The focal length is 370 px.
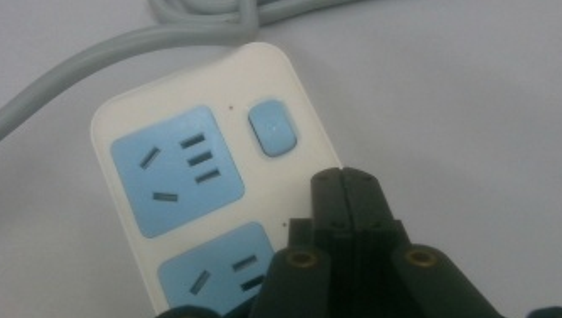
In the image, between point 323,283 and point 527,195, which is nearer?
point 323,283

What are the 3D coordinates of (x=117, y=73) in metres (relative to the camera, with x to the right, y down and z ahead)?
(-0.068, -0.035, 0.160)

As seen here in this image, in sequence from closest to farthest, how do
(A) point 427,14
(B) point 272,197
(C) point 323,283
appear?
(C) point 323,283 < (B) point 272,197 < (A) point 427,14

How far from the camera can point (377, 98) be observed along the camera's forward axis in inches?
6.05

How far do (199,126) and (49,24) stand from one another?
0.318 ft

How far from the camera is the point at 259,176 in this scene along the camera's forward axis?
11.7cm

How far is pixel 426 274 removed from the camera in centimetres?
6.3

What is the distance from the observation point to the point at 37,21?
16.7 cm

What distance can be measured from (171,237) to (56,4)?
0.406 feet

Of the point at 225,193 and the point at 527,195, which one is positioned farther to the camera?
the point at 527,195

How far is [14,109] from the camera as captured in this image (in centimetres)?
13.0

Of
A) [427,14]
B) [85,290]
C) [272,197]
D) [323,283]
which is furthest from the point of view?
[427,14]

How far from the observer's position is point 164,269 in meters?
0.112

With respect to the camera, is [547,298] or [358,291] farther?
[547,298]

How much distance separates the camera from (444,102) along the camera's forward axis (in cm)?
15.2

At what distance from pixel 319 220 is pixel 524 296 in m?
0.110

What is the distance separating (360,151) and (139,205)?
0.278 ft

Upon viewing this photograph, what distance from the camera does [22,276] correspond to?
0.464 ft

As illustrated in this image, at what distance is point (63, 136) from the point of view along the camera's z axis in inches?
6.07

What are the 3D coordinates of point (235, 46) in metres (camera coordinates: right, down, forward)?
(-0.016, -0.040, 0.136)

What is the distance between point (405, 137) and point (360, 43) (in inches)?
1.82

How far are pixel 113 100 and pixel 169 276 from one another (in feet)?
0.200

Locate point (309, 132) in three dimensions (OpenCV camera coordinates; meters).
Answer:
(0.010, -0.008, 0.121)
